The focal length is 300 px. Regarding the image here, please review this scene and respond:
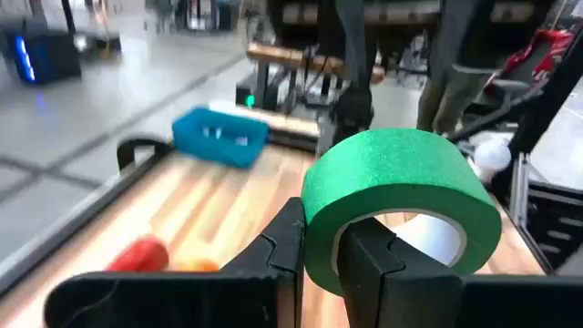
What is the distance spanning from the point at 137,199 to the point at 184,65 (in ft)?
13.523

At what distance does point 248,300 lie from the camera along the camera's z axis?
0.113 ft

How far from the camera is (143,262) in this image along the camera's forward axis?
35.7cm

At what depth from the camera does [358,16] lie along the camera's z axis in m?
0.191

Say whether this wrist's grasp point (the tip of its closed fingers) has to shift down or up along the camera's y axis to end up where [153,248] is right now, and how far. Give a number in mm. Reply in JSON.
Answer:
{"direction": "down", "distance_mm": 85}

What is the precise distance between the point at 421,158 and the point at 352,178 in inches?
0.84

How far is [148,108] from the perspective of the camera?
2.865m

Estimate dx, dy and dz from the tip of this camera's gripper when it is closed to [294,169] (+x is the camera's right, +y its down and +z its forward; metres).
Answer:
(-0.008, -0.012, 0.560)

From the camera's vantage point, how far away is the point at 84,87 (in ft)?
10.224

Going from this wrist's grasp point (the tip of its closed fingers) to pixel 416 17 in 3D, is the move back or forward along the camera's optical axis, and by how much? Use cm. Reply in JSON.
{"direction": "forward", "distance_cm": 10.7}

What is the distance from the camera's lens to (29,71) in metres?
2.865

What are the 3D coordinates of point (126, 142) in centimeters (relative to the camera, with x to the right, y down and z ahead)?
(-33.4, -4.8, 58.4)

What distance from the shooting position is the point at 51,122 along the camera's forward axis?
7.880ft

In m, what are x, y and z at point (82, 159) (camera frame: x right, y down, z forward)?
(-1.460, -0.047, 2.018)

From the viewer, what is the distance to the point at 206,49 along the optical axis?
495.1 cm

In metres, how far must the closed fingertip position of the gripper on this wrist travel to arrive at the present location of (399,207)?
0.035

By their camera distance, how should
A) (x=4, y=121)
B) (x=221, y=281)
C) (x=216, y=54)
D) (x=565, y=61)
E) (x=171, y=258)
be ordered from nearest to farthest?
(x=221, y=281) → (x=171, y=258) → (x=565, y=61) → (x=4, y=121) → (x=216, y=54)

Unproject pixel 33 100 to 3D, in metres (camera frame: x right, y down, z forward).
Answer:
(-2.403, -0.610, 2.690)

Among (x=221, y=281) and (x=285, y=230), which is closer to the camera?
(x=221, y=281)

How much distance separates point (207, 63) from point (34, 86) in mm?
2071

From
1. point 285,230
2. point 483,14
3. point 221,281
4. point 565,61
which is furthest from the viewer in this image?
point 565,61

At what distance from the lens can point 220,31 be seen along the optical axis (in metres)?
5.160

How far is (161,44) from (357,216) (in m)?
5.640

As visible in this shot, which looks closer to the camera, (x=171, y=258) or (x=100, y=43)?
(x=171, y=258)

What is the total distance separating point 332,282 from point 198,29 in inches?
234.98

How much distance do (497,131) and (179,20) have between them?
5.688 meters

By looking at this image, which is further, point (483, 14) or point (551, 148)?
point (551, 148)
